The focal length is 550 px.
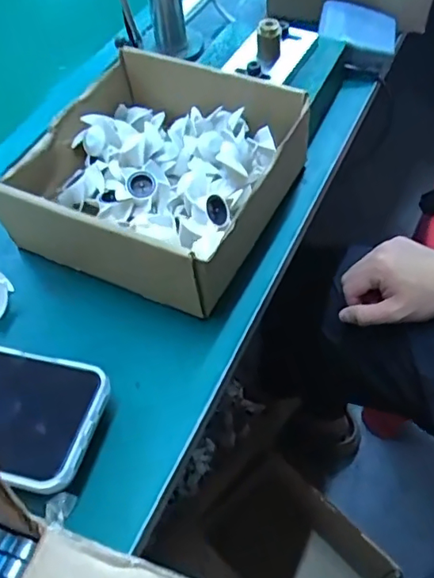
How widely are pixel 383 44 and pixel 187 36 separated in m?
0.20

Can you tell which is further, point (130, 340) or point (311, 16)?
point (311, 16)

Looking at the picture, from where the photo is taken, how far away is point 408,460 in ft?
3.30

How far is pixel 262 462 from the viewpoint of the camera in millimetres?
829

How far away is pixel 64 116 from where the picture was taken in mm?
488

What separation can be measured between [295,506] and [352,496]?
0.554 ft

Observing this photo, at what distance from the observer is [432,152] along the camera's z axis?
5.193 ft

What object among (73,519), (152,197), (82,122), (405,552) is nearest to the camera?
(73,519)

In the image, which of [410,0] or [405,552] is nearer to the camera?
[410,0]

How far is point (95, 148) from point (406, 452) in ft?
2.69

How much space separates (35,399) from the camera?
1.148 feet

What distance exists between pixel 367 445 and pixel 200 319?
74.3cm

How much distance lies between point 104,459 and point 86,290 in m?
0.15

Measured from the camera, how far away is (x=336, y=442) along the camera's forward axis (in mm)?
1028

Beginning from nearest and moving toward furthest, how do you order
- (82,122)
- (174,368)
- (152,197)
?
(174,368), (152,197), (82,122)

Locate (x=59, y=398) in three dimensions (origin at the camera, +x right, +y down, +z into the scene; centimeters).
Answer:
(-9.9, 6.9, 35.0)

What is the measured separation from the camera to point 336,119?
1.740 feet

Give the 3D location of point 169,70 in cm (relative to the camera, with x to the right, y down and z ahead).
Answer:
(-4.2, -19.2, 50.0)

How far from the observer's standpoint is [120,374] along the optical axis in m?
0.40

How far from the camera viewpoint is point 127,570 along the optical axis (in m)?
0.21

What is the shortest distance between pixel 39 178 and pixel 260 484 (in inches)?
22.48

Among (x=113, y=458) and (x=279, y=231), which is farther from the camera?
(x=279, y=231)

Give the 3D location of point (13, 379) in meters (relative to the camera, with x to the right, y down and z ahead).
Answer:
(-0.131, 0.059, 0.362)
